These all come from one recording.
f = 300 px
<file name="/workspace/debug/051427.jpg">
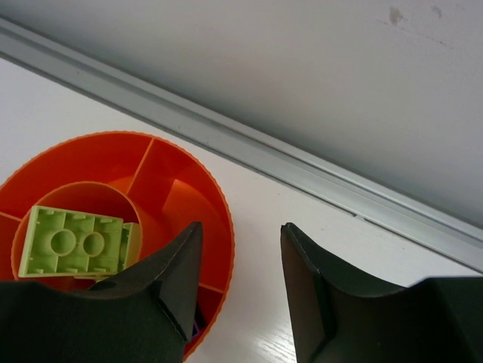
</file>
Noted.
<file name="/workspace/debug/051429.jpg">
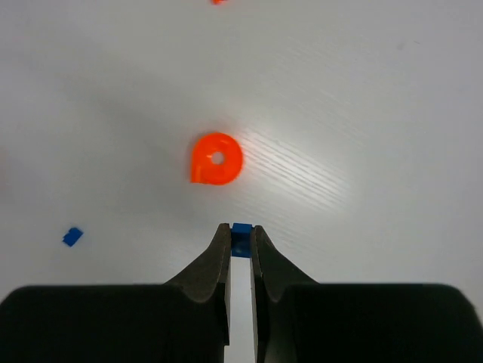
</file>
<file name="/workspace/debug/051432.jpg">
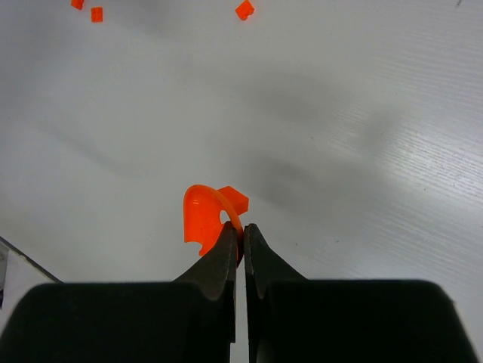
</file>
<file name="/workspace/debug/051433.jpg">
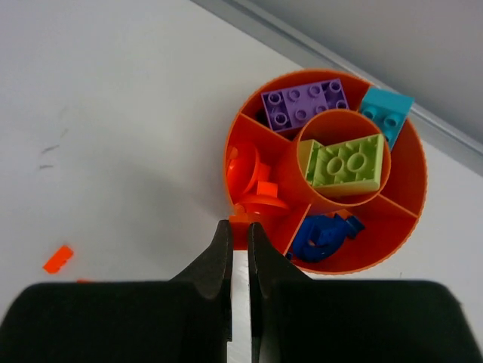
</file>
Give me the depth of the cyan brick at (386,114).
about 206 mm

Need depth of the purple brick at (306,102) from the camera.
about 219 mm

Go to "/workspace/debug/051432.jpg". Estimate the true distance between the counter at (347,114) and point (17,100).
about 478 mm

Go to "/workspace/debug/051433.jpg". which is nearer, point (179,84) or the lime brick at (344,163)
the lime brick at (344,163)

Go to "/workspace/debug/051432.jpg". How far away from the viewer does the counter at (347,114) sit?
about 268 mm

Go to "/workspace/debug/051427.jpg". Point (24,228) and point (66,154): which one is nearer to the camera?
point (24,228)

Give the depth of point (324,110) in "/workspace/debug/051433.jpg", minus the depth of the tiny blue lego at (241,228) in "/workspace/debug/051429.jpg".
78 mm

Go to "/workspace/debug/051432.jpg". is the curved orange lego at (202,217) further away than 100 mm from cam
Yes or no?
yes

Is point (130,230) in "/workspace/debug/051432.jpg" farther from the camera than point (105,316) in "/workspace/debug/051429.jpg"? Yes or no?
yes

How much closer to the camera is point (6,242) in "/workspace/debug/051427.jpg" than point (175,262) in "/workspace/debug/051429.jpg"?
119 mm

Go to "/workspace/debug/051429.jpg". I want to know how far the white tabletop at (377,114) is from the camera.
about 293 mm

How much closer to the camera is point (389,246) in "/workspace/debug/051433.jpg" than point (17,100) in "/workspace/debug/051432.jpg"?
235 mm

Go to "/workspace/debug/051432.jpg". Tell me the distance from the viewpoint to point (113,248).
about 410 mm

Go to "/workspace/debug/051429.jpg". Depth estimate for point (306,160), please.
about 294 mm

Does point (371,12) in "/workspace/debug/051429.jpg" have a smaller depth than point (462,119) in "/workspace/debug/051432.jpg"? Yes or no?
no

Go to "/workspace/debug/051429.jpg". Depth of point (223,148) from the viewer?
about 274 mm

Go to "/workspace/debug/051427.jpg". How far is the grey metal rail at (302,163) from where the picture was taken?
about 306 mm

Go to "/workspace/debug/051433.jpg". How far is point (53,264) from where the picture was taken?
about 258 mm

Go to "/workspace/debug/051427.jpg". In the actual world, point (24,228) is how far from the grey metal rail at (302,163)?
about 236 mm

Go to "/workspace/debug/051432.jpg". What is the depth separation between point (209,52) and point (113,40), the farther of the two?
about 47 mm

